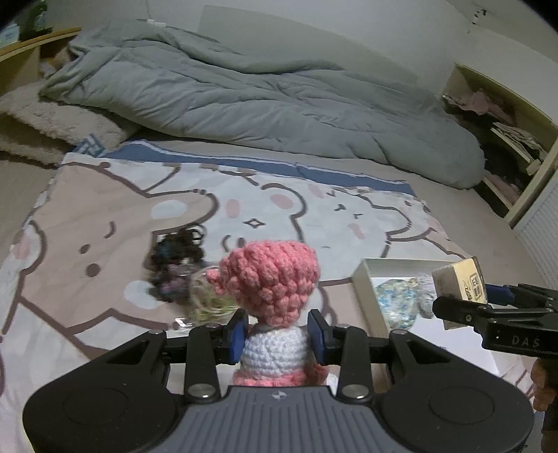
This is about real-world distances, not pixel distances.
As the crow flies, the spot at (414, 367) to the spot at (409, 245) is 55.5 cm.
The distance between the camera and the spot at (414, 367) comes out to 6.7 cm.
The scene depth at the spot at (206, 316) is 30.5 cm.
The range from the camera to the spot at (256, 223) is 45.9 cm.
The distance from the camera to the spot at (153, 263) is 30.9 cm.
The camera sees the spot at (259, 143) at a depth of 68.5 cm.
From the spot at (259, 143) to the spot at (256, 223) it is 34.2 cm.
